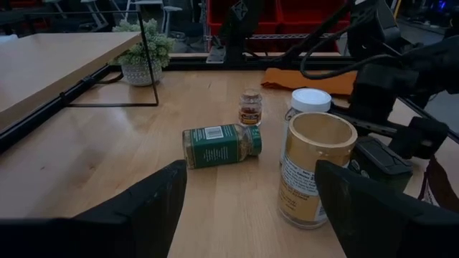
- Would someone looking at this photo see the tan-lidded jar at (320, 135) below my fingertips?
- no
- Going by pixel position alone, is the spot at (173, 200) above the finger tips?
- no
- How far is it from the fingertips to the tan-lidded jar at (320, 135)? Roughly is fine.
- roughly 14 cm
